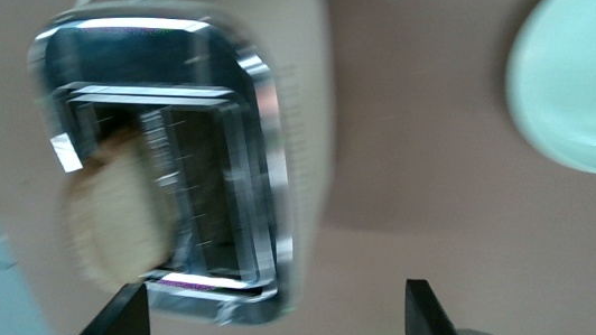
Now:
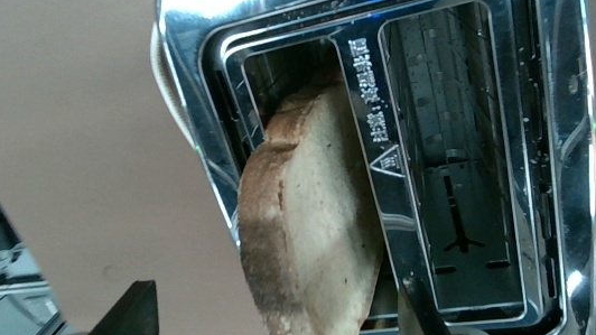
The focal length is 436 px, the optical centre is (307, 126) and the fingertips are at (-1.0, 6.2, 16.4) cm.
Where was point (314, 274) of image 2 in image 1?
[109, 236]
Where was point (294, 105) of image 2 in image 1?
[120, 132]
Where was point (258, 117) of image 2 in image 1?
[93, 135]
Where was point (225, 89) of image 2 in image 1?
[73, 113]
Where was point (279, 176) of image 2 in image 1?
[89, 181]
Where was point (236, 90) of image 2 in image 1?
[80, 117]
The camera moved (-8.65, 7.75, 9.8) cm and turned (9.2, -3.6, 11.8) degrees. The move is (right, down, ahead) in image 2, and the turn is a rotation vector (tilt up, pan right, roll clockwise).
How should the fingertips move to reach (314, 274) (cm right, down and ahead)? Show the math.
Same point in image 1: (109, 236)
Lens distortion: small
Without the rotation = (109, 236) rotated by (-9.2, 3.6, -11.8) degrees = (165, 348)
Shift in x = 165 - 314 = -149 px
Pixels from centre = 165 - 307 = -142 px
Depth = (focal length * move right - pixels from centre * move ahead) / shift = (436 * (-8.65) - (-142) * 9.8) / (-149) = (-3771.4 - (-1391.6)) / (-149) = -2379.8 / (-149) = 16.0 cm
Right of the camera = (x - centre x) * depth / focal length = (314 - 307) * 16.0 / 436 = 0.3 cm
Down from the camera = (y - centre y) * depth / focal length = (274 - 126) * 16.0 / 436 = 5.4 cm
From the fingertips = (right, down, depth) - fingertips = (0.3, 5.4, 16.0) - (-1.0, 6.2, 16.4) = (1.3, -0.8, -0.4) cm
Between the fingers? yes
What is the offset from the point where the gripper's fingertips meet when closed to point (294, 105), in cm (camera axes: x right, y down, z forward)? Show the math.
Same point in image 1: (120, 132)
Lens distortion: small
Without the rotation = (120, 132) rotated by (-9.2, 3.6, -11.8) degrees = (160, 237)
Shift in x = 160 - 294 = -134 px
Pixels from centre = 160 - 307 = -147 px
Depth = (focal length * move right - pixels from centre * move ahead) / shift = (436 * (-8.65) - (-147) * 9.8) / (-134) = (-3771.4 - (-1440.6)) / (-134) = -2330.8 / (-134) = 17.4 cm
Right of the camera = (x - centre x) * depth / focal length = (294 - 307) * 17.4 / 436 = -0.5 cm
Down from the camera = (y - centre y) * depth / focal length = (105 - 126) * 17.4 / 436 = -0.8 cm
From the fingertips = (right, down, depth) - fingertips = (-0.5, -0.8, 17.4) - (-1.0, 6.2, 16.4) = (0.5, -7.0, 1.0) cm
Between the fingers? no
